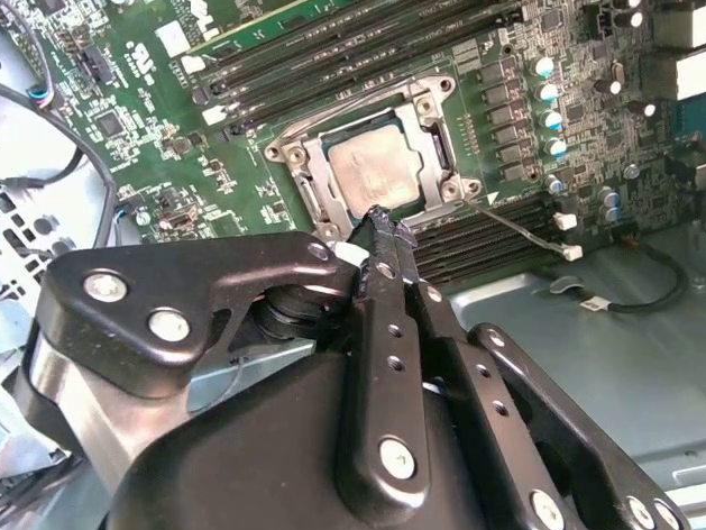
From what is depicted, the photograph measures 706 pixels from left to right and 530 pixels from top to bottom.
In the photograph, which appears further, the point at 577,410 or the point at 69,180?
the point at 69,180

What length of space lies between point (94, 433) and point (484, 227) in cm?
22.4

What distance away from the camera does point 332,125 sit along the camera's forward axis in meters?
0.23

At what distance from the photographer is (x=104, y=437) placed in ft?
0.21

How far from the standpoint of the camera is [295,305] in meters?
0.11

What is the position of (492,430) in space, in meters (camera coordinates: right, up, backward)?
(0.024, -0.028, -0.076)

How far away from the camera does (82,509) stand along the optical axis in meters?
0.24

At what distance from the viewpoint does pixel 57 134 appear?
245mm

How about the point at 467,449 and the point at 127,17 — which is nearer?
the point at 467,449

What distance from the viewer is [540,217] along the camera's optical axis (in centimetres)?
24.8

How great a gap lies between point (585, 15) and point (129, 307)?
22.9 cm

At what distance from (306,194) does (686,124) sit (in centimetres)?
19.5

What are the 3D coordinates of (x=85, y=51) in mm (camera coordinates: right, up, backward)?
(-129, 104, -212)

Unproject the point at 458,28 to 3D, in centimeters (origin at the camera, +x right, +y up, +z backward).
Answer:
(4.9, 11.0, -20.5)

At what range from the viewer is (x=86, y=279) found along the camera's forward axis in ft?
0.22

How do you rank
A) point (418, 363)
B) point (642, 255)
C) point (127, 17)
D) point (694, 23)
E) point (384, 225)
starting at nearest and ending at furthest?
point (418, 363) < point (384, 225) < point (694, 23) < point (127, 17) < point (642, 255)

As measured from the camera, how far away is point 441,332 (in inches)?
4.22

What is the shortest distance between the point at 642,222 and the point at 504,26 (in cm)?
13.7

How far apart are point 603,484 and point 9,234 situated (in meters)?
0.30

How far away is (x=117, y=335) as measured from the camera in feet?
0.21

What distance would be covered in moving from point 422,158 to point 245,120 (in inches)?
3.62

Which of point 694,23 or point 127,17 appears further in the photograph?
point 127,17

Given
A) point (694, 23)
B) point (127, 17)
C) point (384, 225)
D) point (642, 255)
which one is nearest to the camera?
point (384, 225)
